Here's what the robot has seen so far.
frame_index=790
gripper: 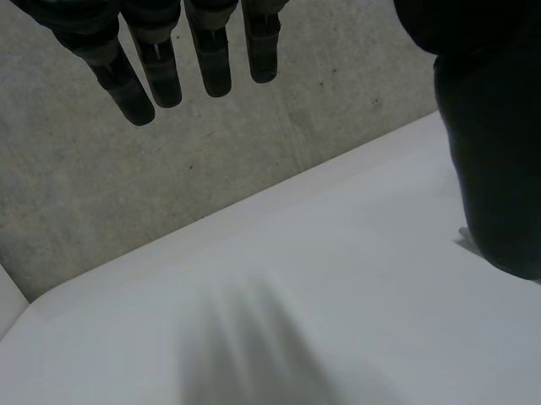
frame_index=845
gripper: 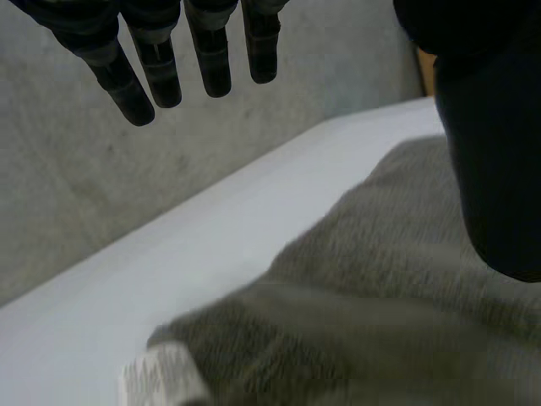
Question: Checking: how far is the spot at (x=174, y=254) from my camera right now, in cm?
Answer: roughly 41.3 centimetres

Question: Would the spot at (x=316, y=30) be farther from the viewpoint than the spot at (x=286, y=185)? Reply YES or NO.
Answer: YES

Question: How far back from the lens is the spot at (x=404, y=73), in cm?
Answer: roughly 117.3 centimetres

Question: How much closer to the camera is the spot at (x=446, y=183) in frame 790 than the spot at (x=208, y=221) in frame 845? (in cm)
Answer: 9.9 centimetres

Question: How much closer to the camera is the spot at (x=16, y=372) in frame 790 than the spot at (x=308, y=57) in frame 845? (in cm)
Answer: 53.5 centimetres

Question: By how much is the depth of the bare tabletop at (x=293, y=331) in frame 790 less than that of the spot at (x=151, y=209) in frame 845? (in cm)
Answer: 40.2 centimetres

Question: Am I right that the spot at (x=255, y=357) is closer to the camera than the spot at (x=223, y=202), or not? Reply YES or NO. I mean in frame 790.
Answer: YES

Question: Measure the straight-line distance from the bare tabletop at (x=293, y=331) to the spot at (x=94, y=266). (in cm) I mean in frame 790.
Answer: roughly 50.6 centimetres

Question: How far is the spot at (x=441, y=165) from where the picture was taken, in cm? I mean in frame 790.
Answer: roughly 44.3 centimetres

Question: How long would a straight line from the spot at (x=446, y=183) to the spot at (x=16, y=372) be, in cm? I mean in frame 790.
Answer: roughly 52.5 centimetres

